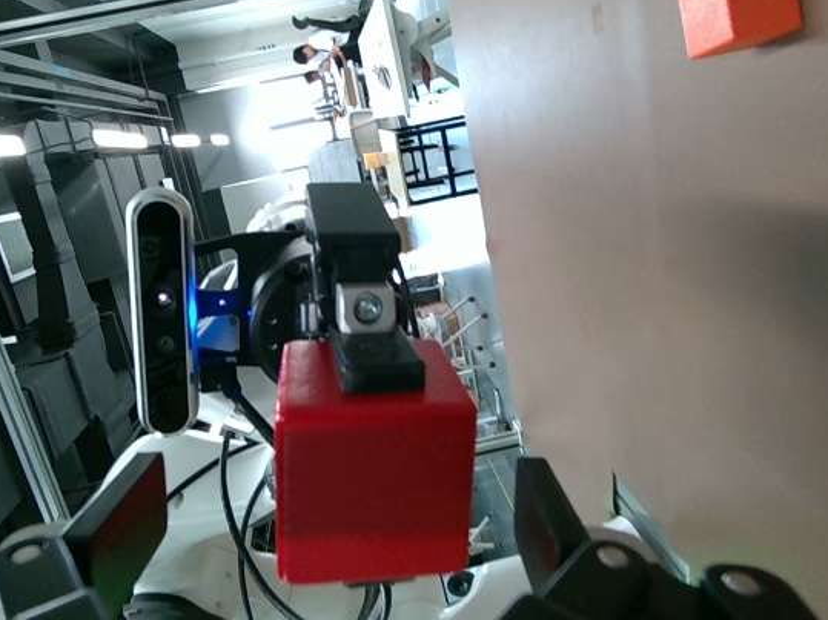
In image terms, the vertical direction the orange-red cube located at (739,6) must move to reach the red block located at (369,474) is down.
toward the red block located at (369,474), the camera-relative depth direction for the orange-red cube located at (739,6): closer
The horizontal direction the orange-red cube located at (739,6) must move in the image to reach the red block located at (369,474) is left.
